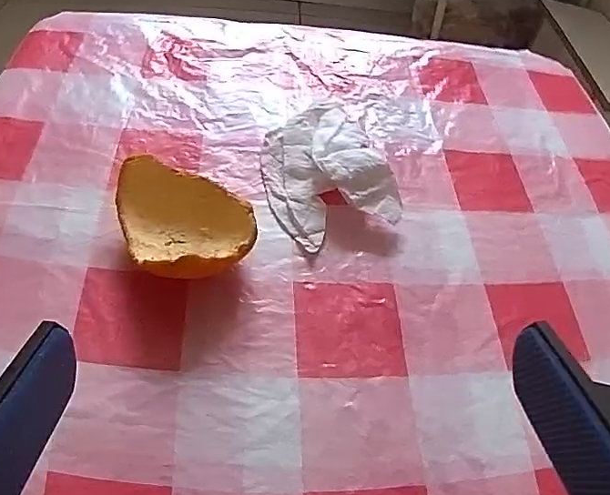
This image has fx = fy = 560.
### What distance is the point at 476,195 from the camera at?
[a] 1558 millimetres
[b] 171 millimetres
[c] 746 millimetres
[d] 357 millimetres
d

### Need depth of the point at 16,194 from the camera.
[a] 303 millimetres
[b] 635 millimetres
a

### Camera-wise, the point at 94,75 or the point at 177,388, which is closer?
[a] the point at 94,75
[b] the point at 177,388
b

